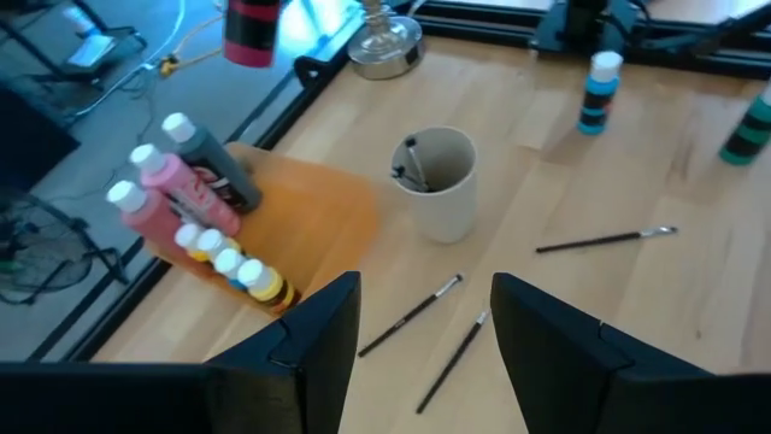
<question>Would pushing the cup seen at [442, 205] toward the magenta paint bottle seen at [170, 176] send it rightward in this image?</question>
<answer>no</answer>
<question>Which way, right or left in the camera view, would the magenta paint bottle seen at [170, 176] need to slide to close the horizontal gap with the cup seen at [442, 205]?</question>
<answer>right</answer>
